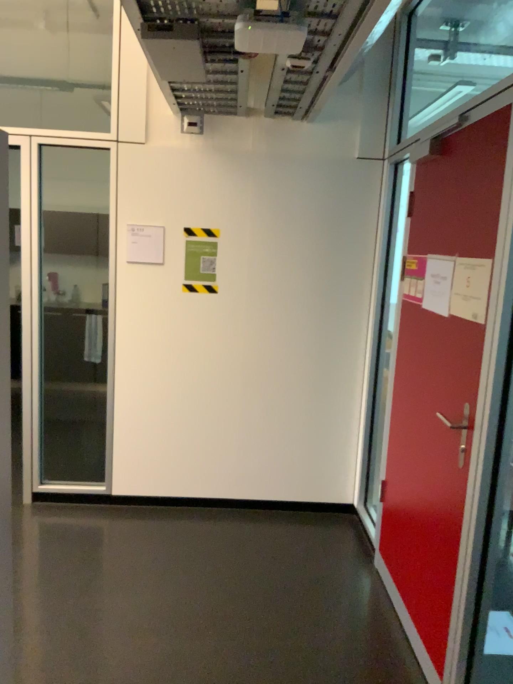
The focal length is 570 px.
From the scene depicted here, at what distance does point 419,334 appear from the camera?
8.28ft

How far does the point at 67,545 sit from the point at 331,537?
1444 mm

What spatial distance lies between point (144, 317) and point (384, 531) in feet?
5.76

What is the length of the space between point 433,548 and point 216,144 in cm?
232

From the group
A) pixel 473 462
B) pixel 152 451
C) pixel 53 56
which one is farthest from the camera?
pixel 53 56

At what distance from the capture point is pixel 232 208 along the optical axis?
3.27 m

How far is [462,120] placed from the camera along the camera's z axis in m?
2.09

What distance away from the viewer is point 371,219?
3.29 meters

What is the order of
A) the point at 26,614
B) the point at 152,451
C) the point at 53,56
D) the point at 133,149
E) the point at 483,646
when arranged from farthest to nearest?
the point at 53,56 → the point at 152,451 → the point at 133,149 → the point at 26,614 → the point at 483,646

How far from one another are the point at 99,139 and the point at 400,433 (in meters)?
2.05

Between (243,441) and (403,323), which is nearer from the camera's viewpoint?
(403,323)

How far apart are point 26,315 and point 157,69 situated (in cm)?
132

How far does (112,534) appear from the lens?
313 centimetres

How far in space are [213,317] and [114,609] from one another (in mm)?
1603

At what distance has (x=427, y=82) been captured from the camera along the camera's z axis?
3.21 m

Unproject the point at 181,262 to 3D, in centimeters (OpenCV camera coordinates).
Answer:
(-43, -42, 330)

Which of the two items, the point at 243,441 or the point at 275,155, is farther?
the point at 243,441

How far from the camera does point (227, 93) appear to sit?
2607 millimetres

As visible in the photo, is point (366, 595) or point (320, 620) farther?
point (366, 595)

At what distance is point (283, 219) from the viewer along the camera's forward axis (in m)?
3.29

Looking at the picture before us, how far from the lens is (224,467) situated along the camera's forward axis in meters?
3.51

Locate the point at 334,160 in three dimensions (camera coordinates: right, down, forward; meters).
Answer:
(0.45, -0.99, 3.26)

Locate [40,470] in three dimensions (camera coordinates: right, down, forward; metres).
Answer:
(-1.72, 1.08, 4.55)
